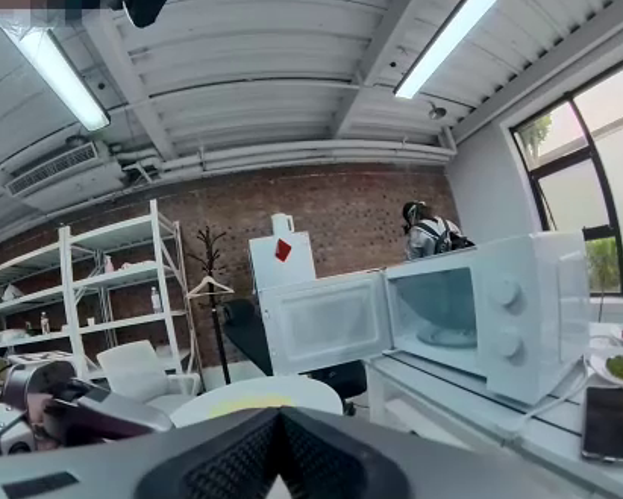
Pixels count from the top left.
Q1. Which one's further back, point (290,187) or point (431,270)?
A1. Point (290,187)

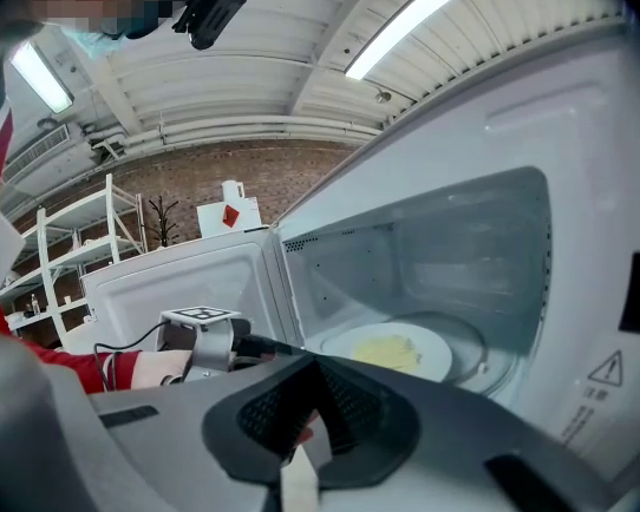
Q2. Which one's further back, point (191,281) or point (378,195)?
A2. Point (191,281)

